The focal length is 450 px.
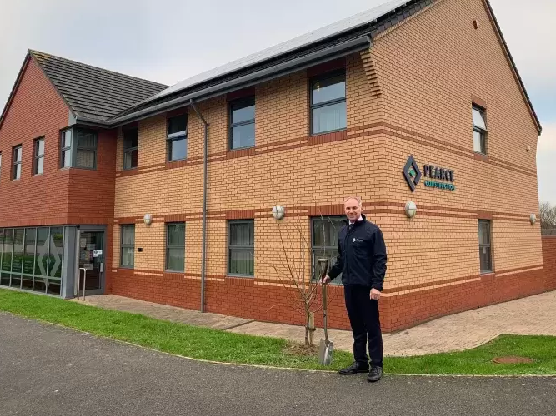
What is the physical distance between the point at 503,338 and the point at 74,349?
685 cm

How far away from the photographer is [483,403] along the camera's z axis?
167 inches

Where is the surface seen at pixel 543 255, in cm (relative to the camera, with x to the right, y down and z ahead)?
(868, 154, 1439)

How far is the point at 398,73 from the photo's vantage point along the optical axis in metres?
8.70

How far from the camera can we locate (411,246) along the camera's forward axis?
8454mm

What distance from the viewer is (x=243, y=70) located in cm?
1028

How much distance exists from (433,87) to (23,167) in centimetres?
1365

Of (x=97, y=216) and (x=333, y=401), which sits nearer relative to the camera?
(x=333, y=401)

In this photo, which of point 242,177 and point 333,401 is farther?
point 242,177

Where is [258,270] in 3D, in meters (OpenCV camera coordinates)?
(-0.41, 1.36, 9.64)

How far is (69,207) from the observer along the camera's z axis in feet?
42.8

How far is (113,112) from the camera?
14.4m

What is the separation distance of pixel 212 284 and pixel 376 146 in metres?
5.11

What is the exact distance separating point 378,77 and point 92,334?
273 inches

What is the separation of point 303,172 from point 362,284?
434 cm

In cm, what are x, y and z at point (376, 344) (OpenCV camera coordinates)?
(112, 156, 505)

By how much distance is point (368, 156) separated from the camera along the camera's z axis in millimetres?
8094

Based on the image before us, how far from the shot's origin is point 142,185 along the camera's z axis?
1293 centimetres

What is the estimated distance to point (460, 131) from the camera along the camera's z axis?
10533 millimetres

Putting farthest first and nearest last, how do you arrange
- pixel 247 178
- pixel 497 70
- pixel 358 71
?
1. pixel 497 70
2. pixel 247 178
3. pixel 358 71

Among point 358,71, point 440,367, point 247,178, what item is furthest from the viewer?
point 247,178

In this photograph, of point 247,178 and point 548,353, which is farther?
point 247,178

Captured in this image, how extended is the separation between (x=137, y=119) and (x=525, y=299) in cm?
1195
